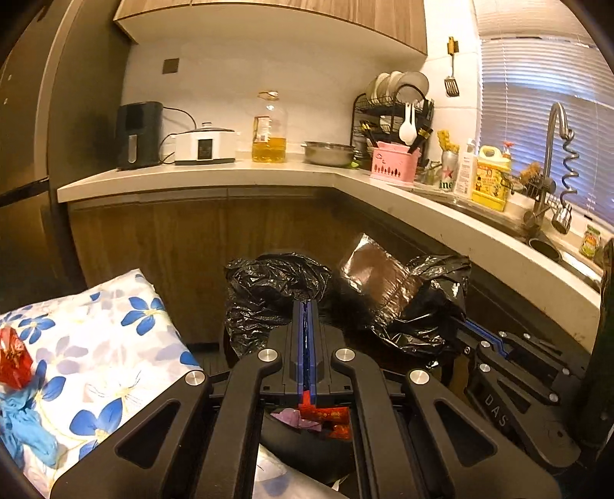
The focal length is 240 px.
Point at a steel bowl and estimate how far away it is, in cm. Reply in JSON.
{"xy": [330, 152], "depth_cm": 103.6}
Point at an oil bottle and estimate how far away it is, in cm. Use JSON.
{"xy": [269, 129], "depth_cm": 92.7}
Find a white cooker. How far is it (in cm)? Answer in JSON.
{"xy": [205, 146], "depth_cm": 78.7}
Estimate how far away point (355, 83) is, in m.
1.131
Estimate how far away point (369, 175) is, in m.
0.850
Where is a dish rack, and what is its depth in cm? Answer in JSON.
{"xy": [395, 104], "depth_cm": 86.7}
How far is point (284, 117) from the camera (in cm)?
94.5
